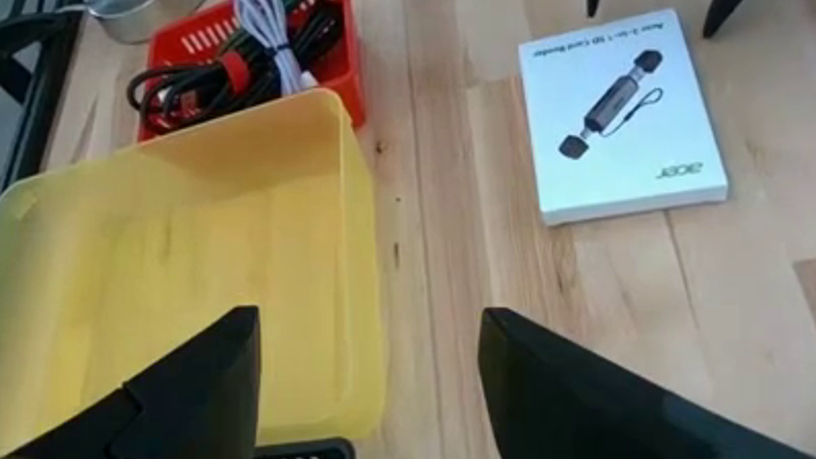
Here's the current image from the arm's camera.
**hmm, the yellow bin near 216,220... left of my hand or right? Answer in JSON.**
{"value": "left"}

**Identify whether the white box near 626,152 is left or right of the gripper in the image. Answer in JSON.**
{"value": "right"}

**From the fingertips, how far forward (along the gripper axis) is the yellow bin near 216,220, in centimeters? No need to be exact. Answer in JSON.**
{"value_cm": 33}

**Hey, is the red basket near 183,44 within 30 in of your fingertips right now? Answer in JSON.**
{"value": true}

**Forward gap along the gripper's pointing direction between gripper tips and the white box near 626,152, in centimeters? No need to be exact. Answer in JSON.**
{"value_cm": 23}

